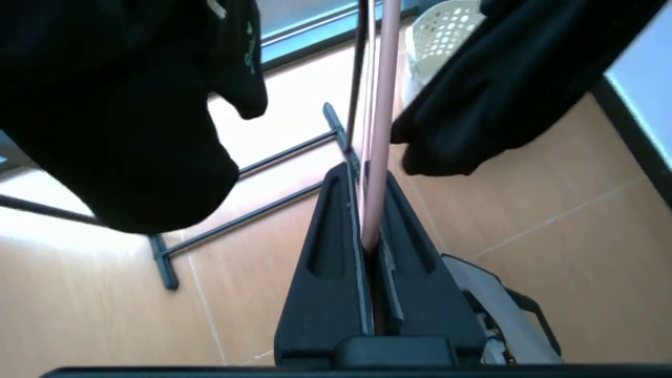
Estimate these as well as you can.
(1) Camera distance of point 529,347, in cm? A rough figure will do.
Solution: 85 cm
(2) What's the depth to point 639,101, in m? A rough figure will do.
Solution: 1.18 m
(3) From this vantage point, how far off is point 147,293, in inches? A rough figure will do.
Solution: 46 in
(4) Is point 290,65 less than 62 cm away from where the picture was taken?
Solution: No
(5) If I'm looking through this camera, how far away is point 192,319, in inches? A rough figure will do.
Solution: 45 in
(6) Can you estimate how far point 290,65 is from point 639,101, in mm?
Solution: 1265 mm
